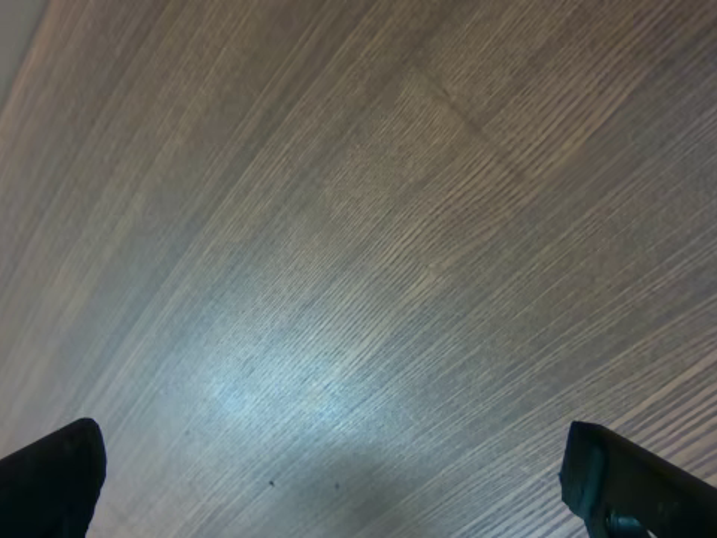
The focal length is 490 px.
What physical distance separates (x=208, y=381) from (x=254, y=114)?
202mm

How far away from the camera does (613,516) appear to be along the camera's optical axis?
3.31 inches

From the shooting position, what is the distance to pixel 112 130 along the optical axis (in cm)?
37.4

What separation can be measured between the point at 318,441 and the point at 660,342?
22.0cm

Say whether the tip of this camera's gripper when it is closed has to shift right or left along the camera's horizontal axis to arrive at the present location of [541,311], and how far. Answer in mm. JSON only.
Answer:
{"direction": "right", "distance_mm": 106}

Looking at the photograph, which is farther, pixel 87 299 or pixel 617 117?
pixel 87 299

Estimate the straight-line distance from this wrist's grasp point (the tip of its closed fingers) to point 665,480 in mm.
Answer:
54

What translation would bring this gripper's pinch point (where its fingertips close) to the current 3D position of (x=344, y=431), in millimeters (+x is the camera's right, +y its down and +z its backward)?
(-6, 76, -237)

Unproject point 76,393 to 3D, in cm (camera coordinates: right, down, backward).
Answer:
(-25.5, 11.3, -42.8)

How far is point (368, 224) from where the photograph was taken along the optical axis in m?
0.31

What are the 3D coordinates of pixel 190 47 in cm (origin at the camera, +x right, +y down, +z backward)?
(-12.0, -15.8, -33.9)

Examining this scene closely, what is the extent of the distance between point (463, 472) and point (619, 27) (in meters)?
0.26

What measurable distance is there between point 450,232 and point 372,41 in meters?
0.12

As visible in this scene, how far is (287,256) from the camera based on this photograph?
1.087 feet

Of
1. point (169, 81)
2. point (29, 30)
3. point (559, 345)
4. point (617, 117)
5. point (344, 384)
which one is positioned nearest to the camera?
point (617, 117)

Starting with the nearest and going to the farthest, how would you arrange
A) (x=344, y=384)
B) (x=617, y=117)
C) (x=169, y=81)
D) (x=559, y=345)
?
1. (x=617, y=117)
2. (x=559, y=345)
3. (x=344, y=384)
4. (x=169, y=81)

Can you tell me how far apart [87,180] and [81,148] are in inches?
1.03

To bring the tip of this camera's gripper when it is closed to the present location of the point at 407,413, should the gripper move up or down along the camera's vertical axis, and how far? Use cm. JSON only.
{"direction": "down", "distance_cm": 5.8}

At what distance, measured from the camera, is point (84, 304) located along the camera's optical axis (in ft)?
1.35

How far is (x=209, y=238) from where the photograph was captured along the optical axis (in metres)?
0.35

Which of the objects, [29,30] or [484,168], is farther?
[29,30]

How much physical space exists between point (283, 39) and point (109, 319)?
0.27m

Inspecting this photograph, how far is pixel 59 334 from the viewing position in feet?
1.40

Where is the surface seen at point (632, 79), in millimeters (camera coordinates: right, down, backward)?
(138, -95, -246)

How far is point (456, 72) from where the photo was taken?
0.907 ft

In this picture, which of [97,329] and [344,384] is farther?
[97,329]

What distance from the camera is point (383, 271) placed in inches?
12.11
